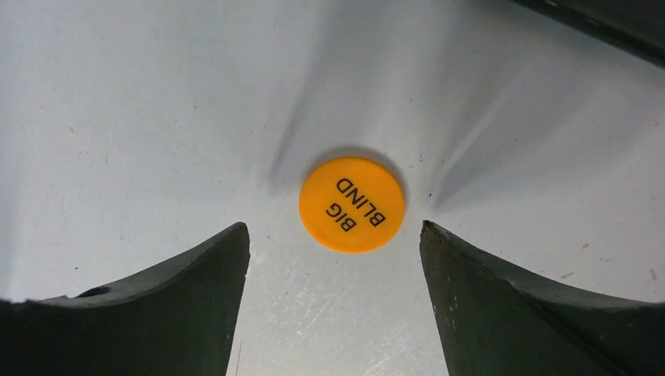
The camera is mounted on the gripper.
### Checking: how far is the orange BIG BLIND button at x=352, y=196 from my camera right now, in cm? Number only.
15.3

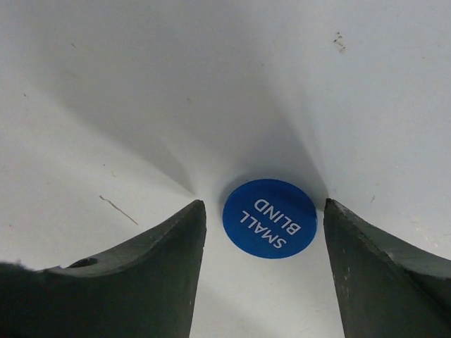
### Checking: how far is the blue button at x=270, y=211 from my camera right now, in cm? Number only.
14.9

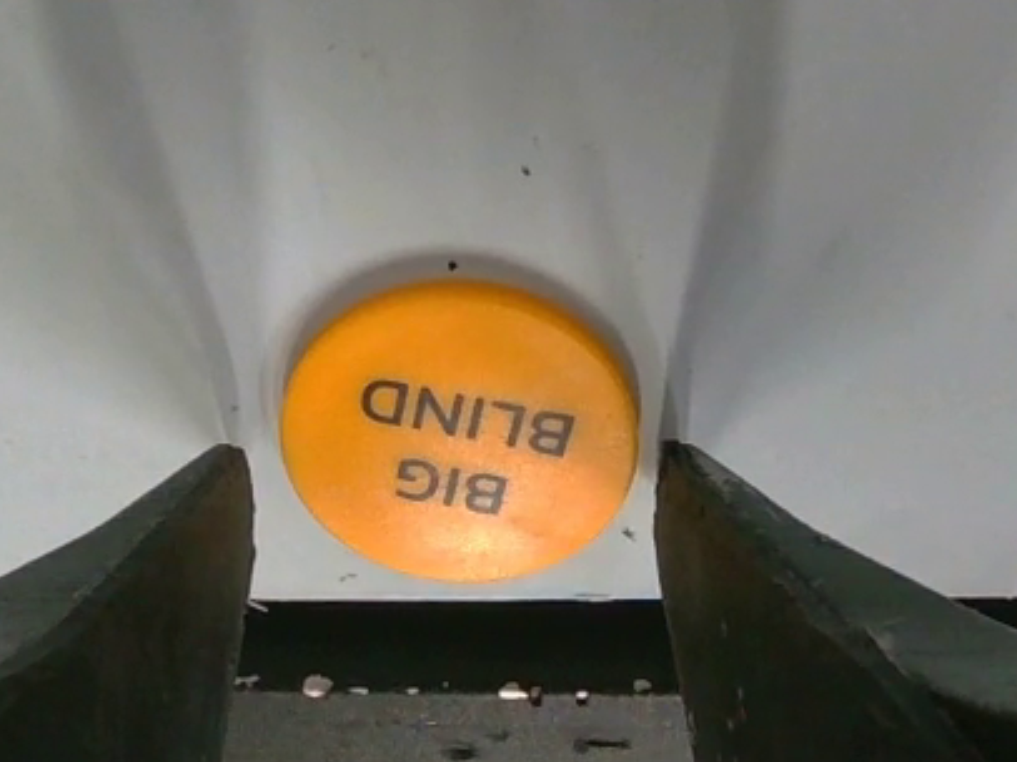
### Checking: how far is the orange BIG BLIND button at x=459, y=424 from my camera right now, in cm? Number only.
13.8

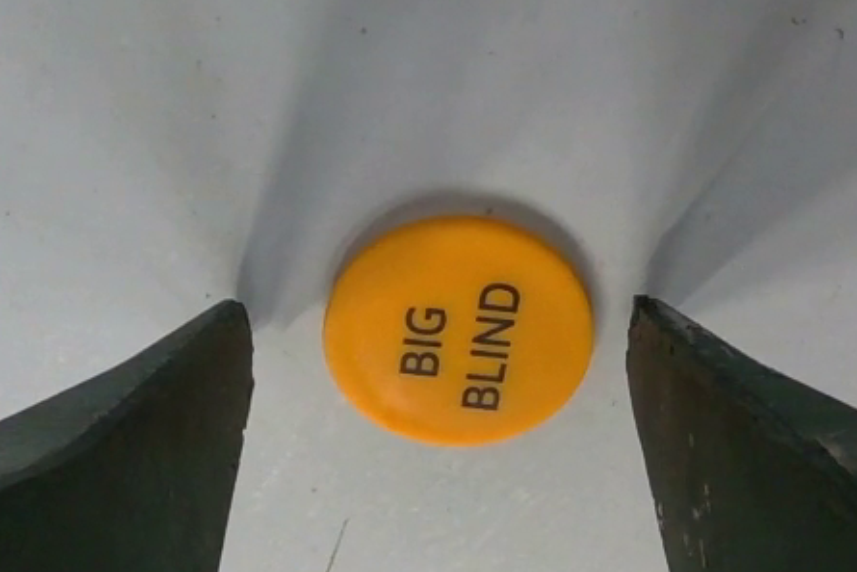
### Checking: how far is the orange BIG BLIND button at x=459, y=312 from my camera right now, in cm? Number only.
14.7

